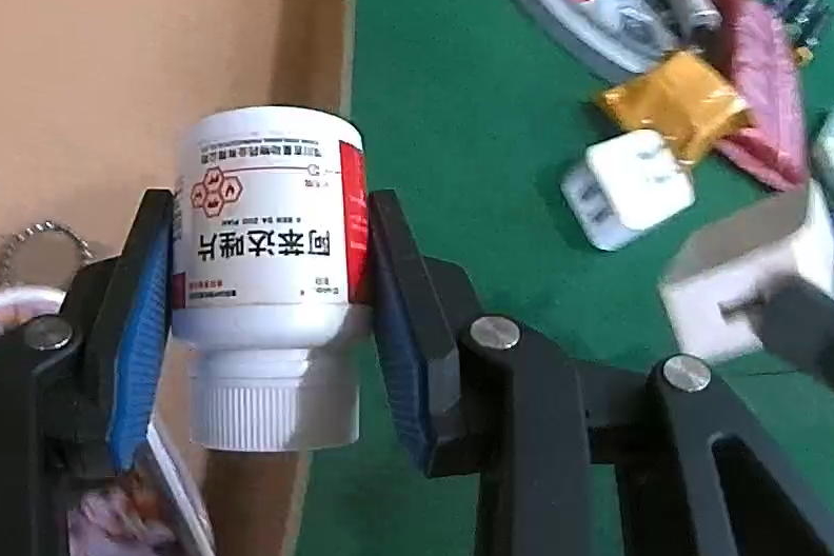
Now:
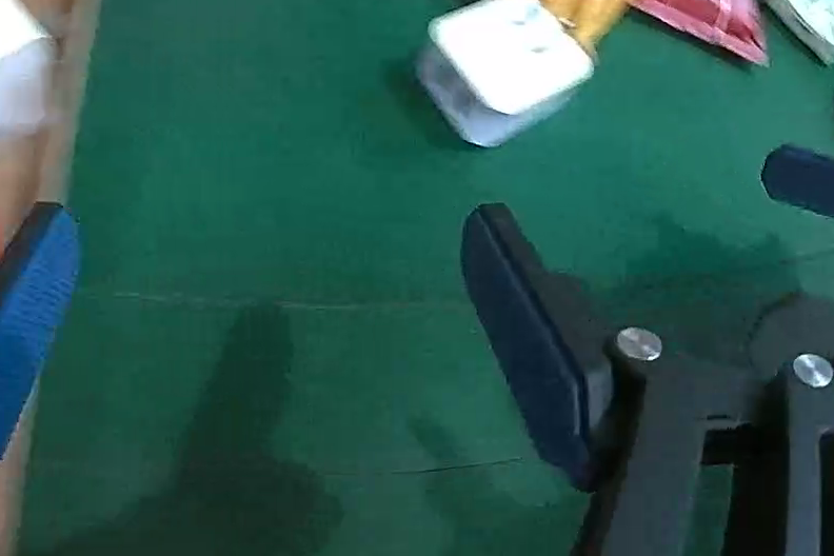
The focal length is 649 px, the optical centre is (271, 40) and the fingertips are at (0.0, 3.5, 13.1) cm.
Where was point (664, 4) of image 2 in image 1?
[737, 147]
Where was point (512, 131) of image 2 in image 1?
[628, 241]
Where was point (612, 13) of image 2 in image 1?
[703, 152]
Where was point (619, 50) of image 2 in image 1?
[701, 181]
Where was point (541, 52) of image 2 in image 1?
[661, 181]
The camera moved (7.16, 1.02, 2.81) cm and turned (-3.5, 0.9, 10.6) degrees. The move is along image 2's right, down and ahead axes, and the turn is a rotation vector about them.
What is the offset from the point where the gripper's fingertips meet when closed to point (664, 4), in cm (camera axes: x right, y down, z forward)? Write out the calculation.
In image 1: (737, 147)
Lens distortion: too large to triangulate
Depth by eye ≈ 25.5 cm
Right of the camera ≈ 17.9 cm
Down from the camera ≈ -1.6 cm
Offset = (right, down, depth) - fingertips = (17.9, -1.6, 25.5) - (0.0, 3.5, 13.1) = (17.9, -5.1, 12.4) cm
Between the fingers? no
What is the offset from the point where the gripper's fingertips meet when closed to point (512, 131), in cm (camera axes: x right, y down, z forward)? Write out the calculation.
In image 1: (628, 241)
Lens distortion: too large to triangulate
Depth by eye ≈ 20.5 cm
Right of the camera ≈ 8.1 cm
Down from the camera ≈ 3.0 cm
Offset = (right, down, depth) - fingertips = (8.1, 3.0, 20.5) - (0.0, 3.5, 13.1) = (8.1, -0.5, 7.4) cm
Between the fingers? no
